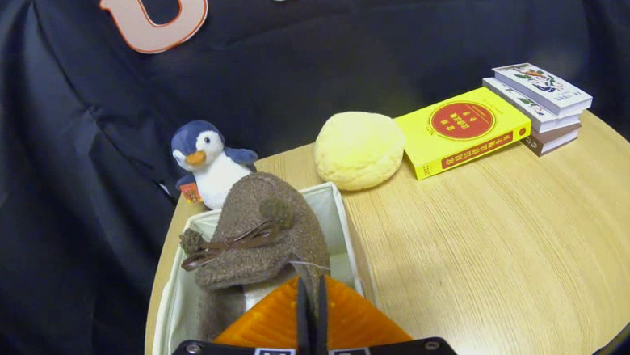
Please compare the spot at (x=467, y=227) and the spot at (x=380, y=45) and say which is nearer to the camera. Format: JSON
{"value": "spot at (x=467, y=227)"}
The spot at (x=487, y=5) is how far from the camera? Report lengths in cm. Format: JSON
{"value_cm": 44.3}
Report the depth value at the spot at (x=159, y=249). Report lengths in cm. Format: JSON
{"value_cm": 81.0}
